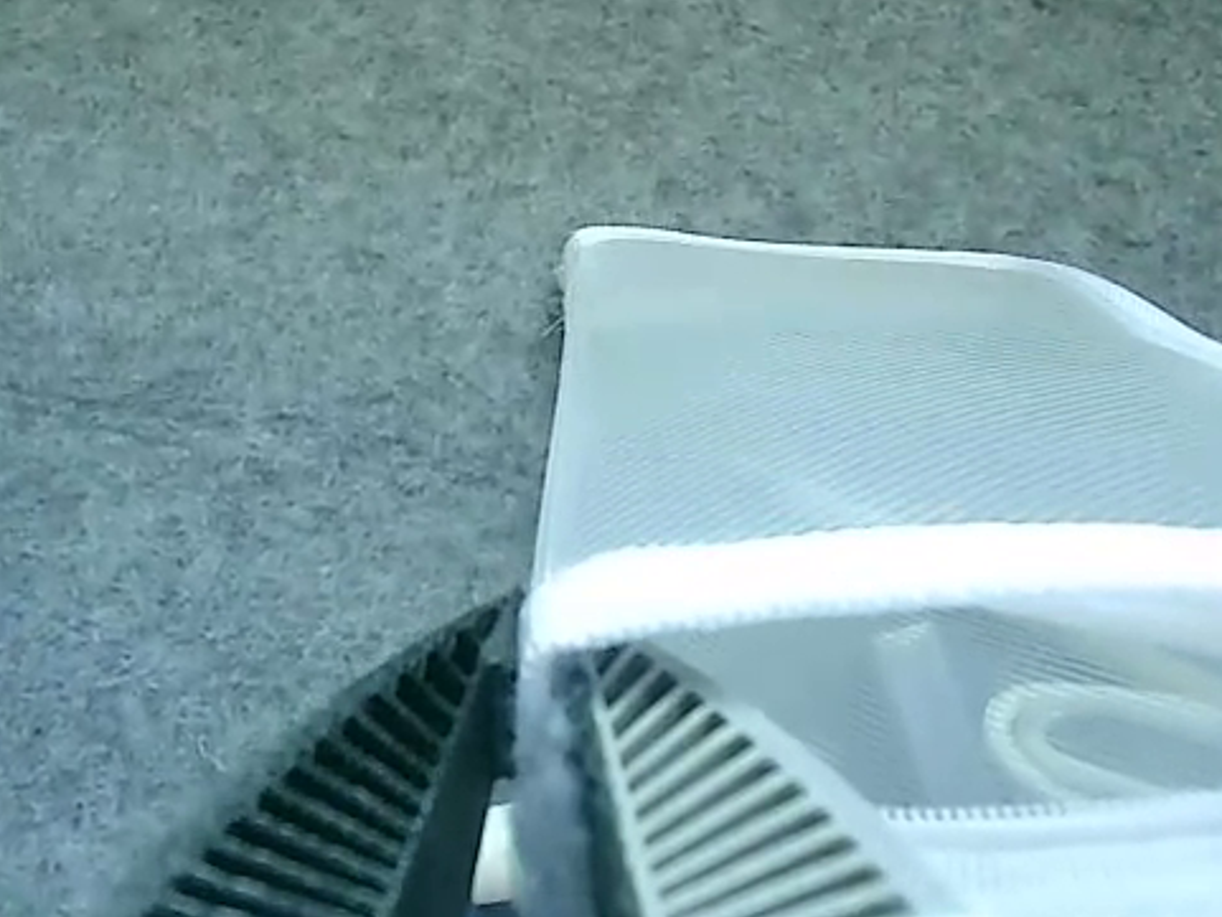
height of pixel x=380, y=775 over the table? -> Around 17.3 cm.
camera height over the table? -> Around 27.7 cm.
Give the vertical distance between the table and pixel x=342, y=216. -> Around 0.0 cm.
